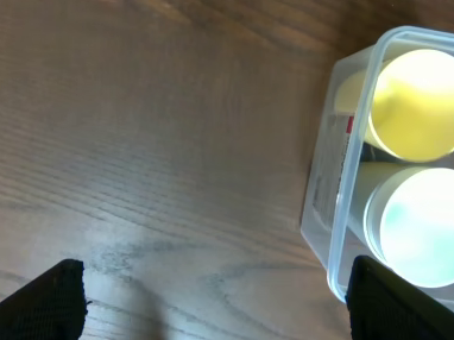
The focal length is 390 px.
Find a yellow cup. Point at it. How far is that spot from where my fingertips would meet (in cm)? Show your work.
Where the fingertips would meet: pixel (204, 277), depth ≈ 9.5 cm
Yellow cup: pixel (423, 114), depth ≈ 29.7 cm
Forward = object depth - fingertip depth = 29.7 - 9.5 = 20.2 cm
Right of the fingertips ≈ 16.7 cm
Down from the fingertips ≈ -5.4 cm
Straight-line distance = √(forward² + right² + down²) = √(20.2² + 16.7² + (-5.4)²) = 26.8 cm
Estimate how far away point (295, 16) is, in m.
0.330
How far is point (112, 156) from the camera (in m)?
0.328
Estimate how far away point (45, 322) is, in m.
0.075
